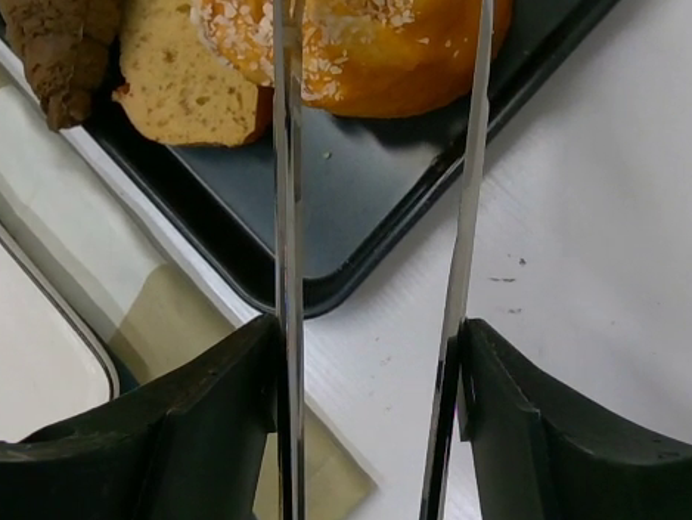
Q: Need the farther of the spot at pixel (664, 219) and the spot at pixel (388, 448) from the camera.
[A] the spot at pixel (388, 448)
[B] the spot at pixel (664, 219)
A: [A] the spot at pixel (388, 448)
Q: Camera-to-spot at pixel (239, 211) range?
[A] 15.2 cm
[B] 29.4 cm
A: [B] 29.4 cm
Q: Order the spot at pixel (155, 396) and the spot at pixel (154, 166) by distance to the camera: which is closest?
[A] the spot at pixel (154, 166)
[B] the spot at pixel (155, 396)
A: [B] the spot at pixel (155, 396)
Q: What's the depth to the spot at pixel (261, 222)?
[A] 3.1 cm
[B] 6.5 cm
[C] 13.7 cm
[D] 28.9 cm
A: [D] 28.9 cm
